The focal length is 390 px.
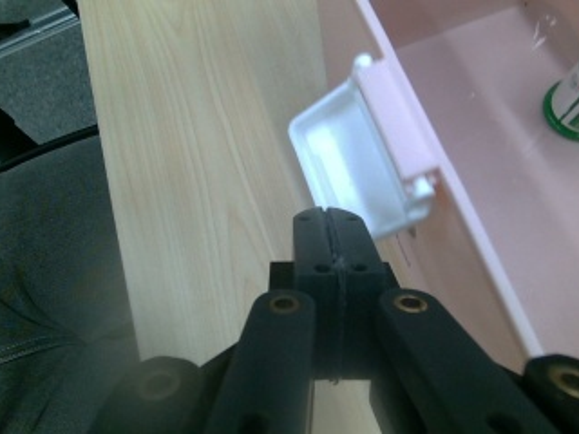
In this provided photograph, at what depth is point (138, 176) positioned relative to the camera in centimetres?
25.1

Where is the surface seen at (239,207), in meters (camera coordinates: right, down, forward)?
(-0.029, -0.006, 0.234)

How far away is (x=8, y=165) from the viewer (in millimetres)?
465

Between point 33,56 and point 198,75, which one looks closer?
point 198,75

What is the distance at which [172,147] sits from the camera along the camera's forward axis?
0.827 ft

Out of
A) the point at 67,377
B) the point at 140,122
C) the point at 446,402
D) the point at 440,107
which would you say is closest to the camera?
the point at 446,402

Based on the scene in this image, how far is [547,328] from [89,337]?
1.127 feet

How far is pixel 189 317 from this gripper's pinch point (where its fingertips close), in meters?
0.136

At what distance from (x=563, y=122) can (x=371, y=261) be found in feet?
0.605

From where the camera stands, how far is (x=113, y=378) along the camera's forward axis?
32.0 cm

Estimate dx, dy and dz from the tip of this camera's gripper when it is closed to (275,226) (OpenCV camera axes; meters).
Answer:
(-0.017, -0.001, 0.115)

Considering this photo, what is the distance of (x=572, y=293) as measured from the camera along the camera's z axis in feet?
0.625

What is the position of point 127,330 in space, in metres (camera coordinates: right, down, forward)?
(-0.144, 0.101, 0.350)

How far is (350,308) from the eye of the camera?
0.267ft

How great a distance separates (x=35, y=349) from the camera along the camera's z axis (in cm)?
31.7

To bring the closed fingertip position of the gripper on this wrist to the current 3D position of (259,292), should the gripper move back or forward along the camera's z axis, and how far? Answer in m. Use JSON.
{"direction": "forward", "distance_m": 0.106}

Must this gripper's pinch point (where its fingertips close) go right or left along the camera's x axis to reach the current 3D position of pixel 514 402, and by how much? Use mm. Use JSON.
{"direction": "right", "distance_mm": 20}

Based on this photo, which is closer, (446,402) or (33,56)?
(446,402)

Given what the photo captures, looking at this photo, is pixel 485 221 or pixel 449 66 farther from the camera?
pixel 449 66

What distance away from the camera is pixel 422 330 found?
6.6 cm

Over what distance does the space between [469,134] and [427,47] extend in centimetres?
6.3

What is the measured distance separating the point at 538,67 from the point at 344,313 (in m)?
0.219

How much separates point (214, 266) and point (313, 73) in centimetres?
13.6

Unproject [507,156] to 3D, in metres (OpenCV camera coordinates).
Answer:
(0.119, -0.033, 0.213)

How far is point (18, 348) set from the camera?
311 mm

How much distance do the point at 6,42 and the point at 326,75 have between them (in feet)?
4.641

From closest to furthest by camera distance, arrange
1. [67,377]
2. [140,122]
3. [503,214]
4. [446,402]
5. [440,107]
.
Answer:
[446,402] → [503,214] → [440,107] → [140,122] → [67,377]
